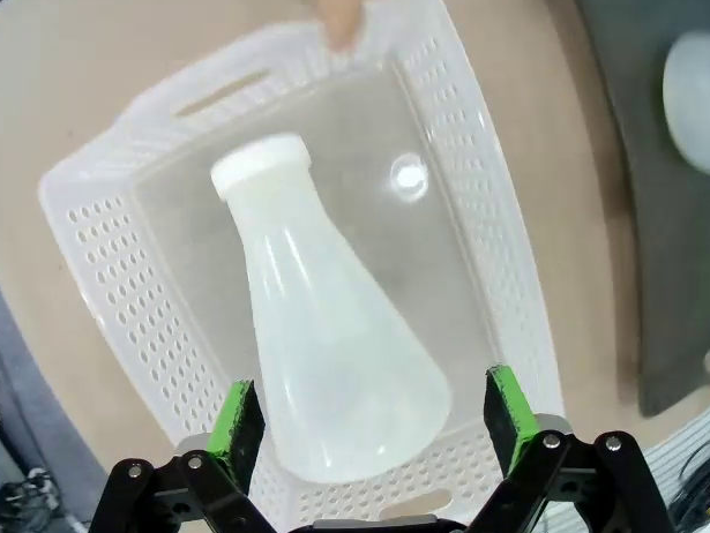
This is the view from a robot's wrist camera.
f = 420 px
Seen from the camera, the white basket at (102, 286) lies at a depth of 19.2 centimeters.
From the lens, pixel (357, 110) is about 23.4 centimeters away.
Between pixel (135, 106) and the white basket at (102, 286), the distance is 9.5 centimeters.
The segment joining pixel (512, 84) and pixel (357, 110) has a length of 9.9 centimeters.
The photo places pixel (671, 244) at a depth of 26.5 centimeters.
